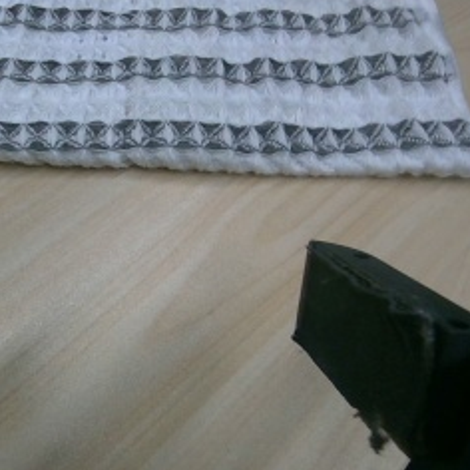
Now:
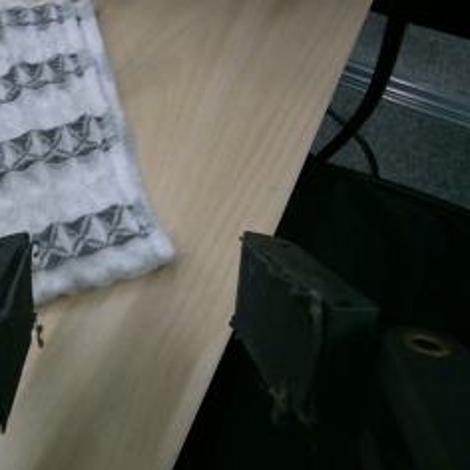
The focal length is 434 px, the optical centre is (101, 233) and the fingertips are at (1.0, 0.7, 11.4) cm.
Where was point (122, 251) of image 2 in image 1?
[467, 153]
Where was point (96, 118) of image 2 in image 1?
[441, 56]
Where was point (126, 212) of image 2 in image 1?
out of view
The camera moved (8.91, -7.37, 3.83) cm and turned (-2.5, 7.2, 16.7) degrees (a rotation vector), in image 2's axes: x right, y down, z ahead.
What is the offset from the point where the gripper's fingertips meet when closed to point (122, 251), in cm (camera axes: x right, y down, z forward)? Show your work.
In image 1: (467, 153)
Lens distortion: small
Corrected for the turn = (467, 153) rotated by (2.5, -7.2, -16.7) degrees = (350, 54)
Disparity in x = 350 - 122 = 228 px
Pixels from centre = 350 - 101 = 249 px
Depth = (focal length * move right - pixels from centre * move ahead) / disparity = (434 * 8.91 - 249 * 3.83) / 228 = (3866.94 - 953.67) / 228 = 2913.27 / 228 = 12.8 cm
Right of the camera = (x - centre x) * depth / focal length = (122 - 101) * 12.8 / 434 = 0.6 cm
Down from the camera = (y - centre y) * depth / focal length = (251 - 233) * 12.8 / 434 = 0.5 cm
From the fingertips = (right, down, depth) - fingertips = (0.6, 0.5, 12.8) - (1.0, 0.7, 11.4) = (-0.4, -0.2, 1.4) cm
Would closing now pinch that exact spot? maybe
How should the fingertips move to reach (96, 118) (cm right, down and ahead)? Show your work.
In image 1: (441, 56)
Lens distortion: small
Corrected for the turn = (441, 56) rotated by (2.5, -7.2, -16.7) degrees = (306, -30)
Disparity in x = 306 - 96 = 210 px
Pixels from centre = 306 - 101 = 205 px
Depth = (focal length * move right - pixels from centre * move ahead) / disparity = (434 * 8.91 - 205 * 3.83) / 210 = (3866.94 - 785.15) / 210 = 3081.79 / 210 = 14.7 cm
Right of the camera = (x - centre x) * depth / focal length = (96 - 101) * 14.7 / 434 = -0.2 cm
Down from the camera = (y - centre y) * depth / focal length = (118 - 233) * 14.7 / 434 = -3.9 cm
From the fingertips = (right, down, depth) - fingertips = (-0.2, -3.9, 14.7) - (1.0, 0.7, 11.4) = (-1.2, -4.6, 3.3) cm
Would closing now pinch that exact spot? no
